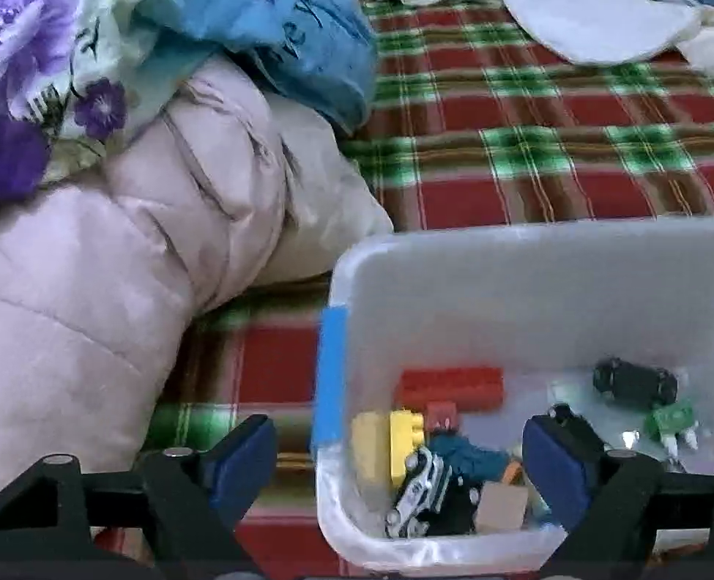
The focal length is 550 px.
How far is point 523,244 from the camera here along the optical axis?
304mm

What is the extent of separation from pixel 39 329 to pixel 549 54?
2.419 feet

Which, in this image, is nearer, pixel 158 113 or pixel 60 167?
pixel 60 167

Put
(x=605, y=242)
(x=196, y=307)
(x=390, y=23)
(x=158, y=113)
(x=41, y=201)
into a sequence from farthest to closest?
(x=390, y=23)
(x=196, y=307)
(x=158, y=113)
(x=41, y=201)
(x=605, y=242)

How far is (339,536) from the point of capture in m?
0.212

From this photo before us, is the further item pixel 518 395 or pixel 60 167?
pixel 518 395

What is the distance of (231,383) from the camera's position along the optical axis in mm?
428

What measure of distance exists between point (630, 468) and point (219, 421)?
1.186ft

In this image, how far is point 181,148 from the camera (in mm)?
380

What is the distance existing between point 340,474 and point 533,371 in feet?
0.704

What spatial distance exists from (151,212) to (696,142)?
0.597 metres

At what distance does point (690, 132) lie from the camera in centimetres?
56.2

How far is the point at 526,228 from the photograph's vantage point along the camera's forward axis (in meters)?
0.306

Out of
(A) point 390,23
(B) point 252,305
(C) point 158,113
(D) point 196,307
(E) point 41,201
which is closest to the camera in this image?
(E) point 41,201

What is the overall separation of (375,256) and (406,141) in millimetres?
329

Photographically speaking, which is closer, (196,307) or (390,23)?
(196,307)

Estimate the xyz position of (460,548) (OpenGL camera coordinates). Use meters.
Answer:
(0.040, -0.104, -0.199)

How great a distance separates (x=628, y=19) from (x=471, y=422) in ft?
2.481

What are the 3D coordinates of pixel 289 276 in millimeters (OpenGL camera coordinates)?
(-59, 12, -477)

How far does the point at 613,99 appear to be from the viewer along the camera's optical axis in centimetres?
62.3

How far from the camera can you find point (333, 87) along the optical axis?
46.5 centimetres

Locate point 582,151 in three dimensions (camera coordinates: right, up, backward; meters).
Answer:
(0.250, 0.157, -0.560)

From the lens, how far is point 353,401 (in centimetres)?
27.3
